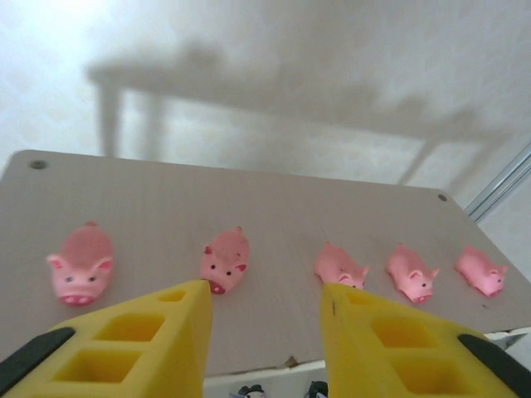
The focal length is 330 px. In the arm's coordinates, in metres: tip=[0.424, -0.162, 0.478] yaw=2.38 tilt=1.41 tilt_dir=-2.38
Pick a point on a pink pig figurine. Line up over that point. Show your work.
Pink pig figurine: pixel (81, 267)
Spot straight below the gripper: below the picture
Offset right in the picture ≈ -0.081 m
Offset up in the picture ≈ 0.061 m
Picture right, in the arm's axes = (cos(yaw), sin(yaw)) = (cos(2.38), sin(2.38)) = (-0.724, 0.690)
Picture up, in the arm's axes = (-sin(yaw), cos(yaw)) = (-0.690, -0.724)
Move = offset right × picture right + offset up × picture up = -0.081 × (-0.724, 0.690) + 0.061 × (-0.690, -0.724) = (0.017, -0.100) m
Goal = tip + move = (0.424, -0.162) + (0.017, -0.100) = (0.441, -0.262) m
Length of the move = √(0.017² + (-0.100)²) = 0.101 m
Lined up to begin with (within 0.02 m)? 0.101 ≥ 0.02, so no
